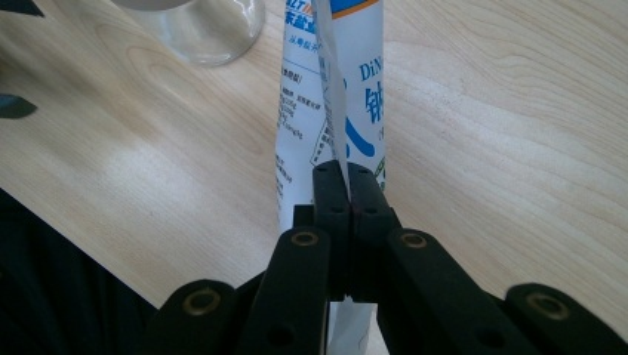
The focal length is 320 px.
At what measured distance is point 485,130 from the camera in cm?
22.1

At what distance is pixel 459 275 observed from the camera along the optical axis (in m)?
0.06

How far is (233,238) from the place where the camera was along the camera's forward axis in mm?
227

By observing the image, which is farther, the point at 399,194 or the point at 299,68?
the point at 399,194

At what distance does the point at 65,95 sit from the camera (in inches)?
9.26

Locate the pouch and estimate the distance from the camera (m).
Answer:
(333, 89), 0.096 m

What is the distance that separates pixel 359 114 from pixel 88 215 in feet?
0.71

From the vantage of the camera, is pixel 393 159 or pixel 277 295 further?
pixel 393 159

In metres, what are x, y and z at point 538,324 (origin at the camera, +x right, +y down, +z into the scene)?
(0.037, 0.024, 0.053)

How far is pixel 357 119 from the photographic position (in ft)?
0.42

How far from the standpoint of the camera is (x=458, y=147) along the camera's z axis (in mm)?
221

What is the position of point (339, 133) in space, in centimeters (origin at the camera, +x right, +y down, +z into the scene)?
(0.8, -1.4, 10.1)

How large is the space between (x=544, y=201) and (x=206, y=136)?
23.8 cm

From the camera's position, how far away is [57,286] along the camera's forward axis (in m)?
0.28

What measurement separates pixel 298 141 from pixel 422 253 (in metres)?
0.09

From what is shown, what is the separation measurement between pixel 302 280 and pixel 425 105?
0.19 metres

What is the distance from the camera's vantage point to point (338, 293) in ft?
0.28

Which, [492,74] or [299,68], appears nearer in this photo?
[299,68]
